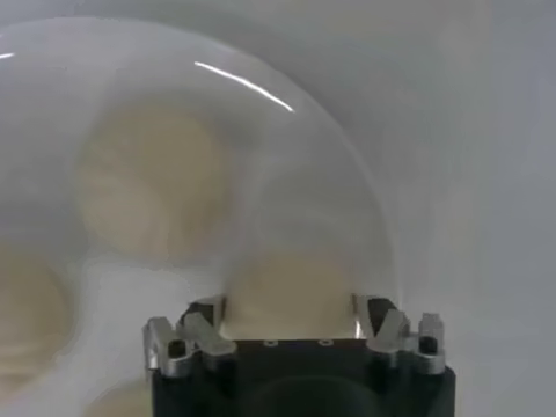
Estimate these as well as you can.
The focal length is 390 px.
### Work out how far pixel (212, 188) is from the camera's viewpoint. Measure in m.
0.240 meters

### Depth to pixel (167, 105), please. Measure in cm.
23.6 centimeters

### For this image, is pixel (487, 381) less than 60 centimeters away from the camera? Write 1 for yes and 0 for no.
1

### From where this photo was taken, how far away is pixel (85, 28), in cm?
19.6 centimeters

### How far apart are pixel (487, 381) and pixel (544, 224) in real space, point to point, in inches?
4.7 inches

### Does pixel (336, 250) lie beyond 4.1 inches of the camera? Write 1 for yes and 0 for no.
1

